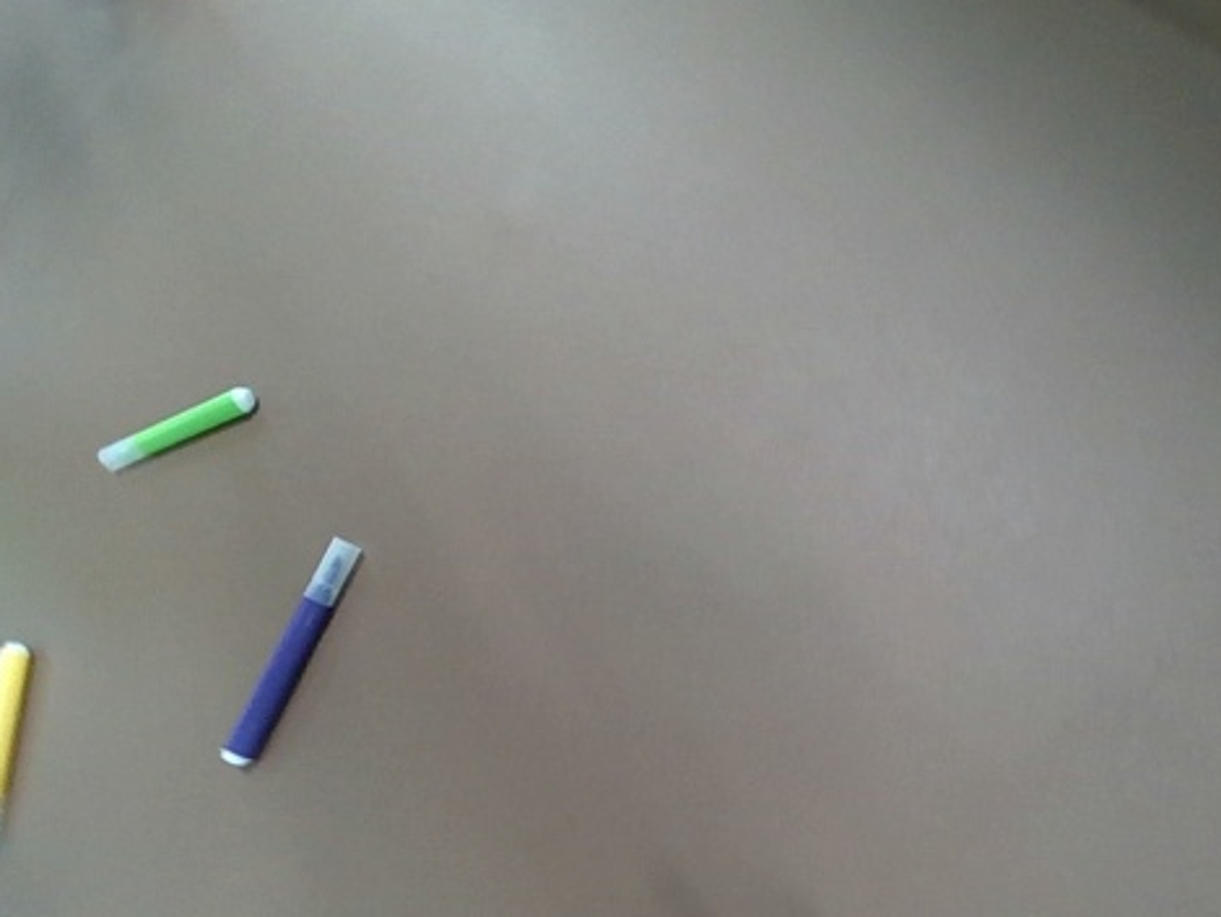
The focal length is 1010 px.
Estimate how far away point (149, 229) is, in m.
0.722
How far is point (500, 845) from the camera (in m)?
0.449
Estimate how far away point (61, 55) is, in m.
0.865
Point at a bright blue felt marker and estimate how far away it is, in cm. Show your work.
Position in the image: (315, 611)
Opposite edges: (234, 766), (351, 542)
Span in pixels = sqrt((351 - 234)**2 + (766 - 542)**2) = 253 px
Physical span ~ 13.2 cm
Depth = focal length * physical span / span in pixels = 1010 * 13.2 / 253 = 52.7 cm
